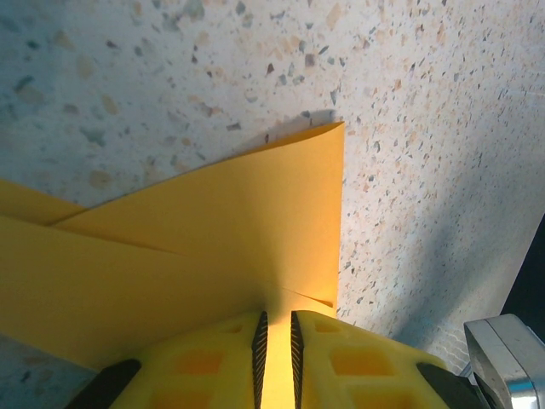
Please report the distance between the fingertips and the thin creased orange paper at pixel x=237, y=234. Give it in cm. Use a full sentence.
The distance from the fingertips to the thin creased orange paper at pixel x=237, y=234 is 3.3 centimetres.
